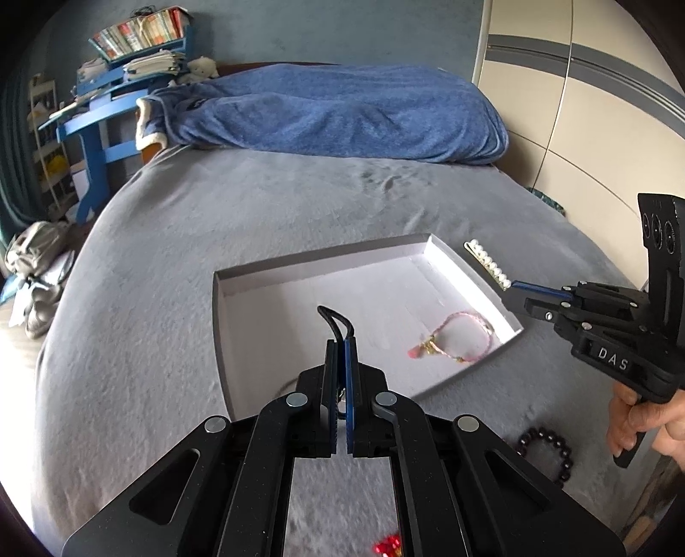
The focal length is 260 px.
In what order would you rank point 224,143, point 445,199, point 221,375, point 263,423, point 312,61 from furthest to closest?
point 312,61
point 224,143
point 445,199
point 221,375
point 263,423

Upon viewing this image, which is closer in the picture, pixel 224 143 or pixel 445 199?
pixel 445 199

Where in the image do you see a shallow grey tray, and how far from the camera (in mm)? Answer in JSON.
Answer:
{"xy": [326, 262], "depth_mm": 317}

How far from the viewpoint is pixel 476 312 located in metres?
0.300

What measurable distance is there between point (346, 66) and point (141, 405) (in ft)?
4.362

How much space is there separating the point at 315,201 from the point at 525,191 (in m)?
0.803

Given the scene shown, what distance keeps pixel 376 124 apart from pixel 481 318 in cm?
76.4

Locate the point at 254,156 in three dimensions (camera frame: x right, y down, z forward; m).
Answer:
(-0.262, -0.378, 0.692)

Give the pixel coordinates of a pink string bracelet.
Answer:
(465, 339)

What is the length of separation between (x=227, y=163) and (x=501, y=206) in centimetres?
75.9

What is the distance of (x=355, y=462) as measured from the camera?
0.171 m

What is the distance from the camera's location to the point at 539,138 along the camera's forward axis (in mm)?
1057

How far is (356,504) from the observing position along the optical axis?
0.145m

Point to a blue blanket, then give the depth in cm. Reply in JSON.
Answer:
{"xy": [343, 112], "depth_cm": 74.3}

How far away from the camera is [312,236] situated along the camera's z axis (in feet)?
1.286

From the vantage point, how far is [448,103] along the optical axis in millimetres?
777

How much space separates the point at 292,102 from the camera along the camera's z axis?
2.410 ft

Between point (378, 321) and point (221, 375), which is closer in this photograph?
point (221, 375)

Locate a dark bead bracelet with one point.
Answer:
(544, 454)

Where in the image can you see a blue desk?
(94,129)

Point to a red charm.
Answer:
(388,549)

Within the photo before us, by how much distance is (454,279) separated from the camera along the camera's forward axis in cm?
33.4

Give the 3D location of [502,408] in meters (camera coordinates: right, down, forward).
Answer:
(0.160, 0.126, 0.207)
